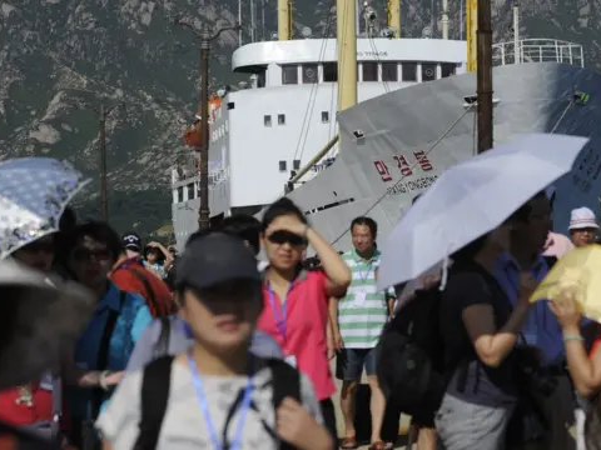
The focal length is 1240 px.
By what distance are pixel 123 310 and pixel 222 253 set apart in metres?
2.31

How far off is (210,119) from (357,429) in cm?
3989

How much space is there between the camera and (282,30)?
42429 mm

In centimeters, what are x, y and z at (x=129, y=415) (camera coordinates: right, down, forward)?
(-41, 46, 302)

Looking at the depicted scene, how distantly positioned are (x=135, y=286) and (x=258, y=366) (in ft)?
9.51

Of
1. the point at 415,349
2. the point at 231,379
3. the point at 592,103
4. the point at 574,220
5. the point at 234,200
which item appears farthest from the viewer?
the point at 234,200

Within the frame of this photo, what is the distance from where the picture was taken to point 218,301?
116 inches

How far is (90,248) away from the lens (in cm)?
539

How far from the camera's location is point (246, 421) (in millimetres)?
2935

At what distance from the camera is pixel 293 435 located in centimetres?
293

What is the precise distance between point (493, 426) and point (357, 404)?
19.9 ft

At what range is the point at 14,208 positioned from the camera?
12.9 ft

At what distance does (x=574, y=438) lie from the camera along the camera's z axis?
5.16 m

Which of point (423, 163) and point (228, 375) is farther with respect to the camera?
point (423, 163)

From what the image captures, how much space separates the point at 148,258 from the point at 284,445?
13.2 meters

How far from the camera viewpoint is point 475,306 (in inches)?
177

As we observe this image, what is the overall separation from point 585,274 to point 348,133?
89.7 feet

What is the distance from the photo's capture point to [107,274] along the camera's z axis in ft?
17.5

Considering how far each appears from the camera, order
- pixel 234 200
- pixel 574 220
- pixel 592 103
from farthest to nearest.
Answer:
pixel 234 200 > pixel 592 103 > pixel 574 220

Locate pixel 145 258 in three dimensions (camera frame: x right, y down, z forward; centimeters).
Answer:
(-202, 43, 1631)

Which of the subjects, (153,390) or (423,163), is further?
(423,163)

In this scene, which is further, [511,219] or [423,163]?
[423,163]

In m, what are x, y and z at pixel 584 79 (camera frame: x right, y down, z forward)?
(6.78, -3.49, 29.58)
